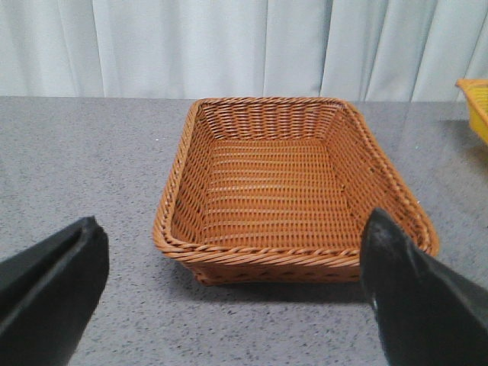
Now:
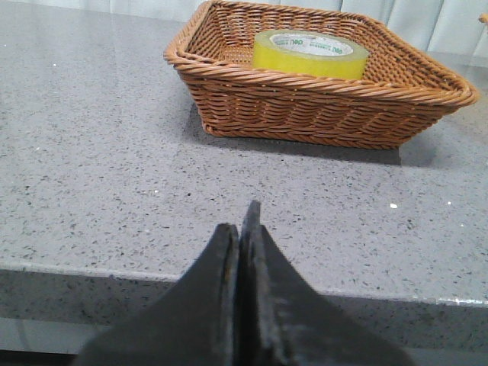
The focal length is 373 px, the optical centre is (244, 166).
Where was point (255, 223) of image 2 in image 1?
on the gripper
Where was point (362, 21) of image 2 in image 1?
[341, 106]
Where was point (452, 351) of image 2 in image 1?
out of view
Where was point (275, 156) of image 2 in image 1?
[262, 308]
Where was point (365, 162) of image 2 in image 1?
[344, 303]
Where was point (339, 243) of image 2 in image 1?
out of view
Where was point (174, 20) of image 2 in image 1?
[165, 97]
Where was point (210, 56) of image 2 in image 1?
[199, 176]
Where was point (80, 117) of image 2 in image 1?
hidden
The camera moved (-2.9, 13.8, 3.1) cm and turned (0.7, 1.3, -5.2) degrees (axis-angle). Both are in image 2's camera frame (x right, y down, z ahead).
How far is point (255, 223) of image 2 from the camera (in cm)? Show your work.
Match in image 1: it moves with the camera, so can't triangulate
Depth ≈ 11.6 cm
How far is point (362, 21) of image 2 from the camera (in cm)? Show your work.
Match in image 1: (341, 106)
Lens distortion: small
With the camera's turn undone = (341, 106) rotated by (-0.7, -1.3, 5.2) degrees = (337, 120)
Shift in y = 120 - 21 = 99 px
Pixels from centre = 120 - 166 = -46 px
Depth = (focal length · move down - pixels from centre · move ahead) / shift = (373 · 13.8 - (-46) · 3.1) / 99 = (5147.4 - (-142.6)) / 99 = 5290 / 99 = 53.4 cm
